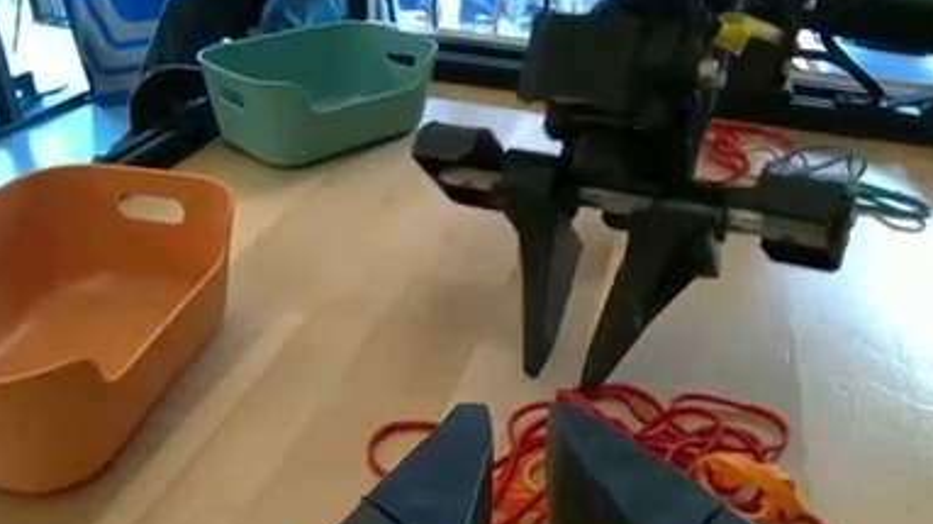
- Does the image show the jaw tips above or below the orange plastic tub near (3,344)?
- Below
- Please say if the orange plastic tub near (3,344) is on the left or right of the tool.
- Left
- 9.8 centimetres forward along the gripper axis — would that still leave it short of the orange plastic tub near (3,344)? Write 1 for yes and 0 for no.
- 1
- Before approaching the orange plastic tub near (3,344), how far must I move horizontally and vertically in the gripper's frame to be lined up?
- Left: 20.0 centimetres; down: 7.6 centimetres
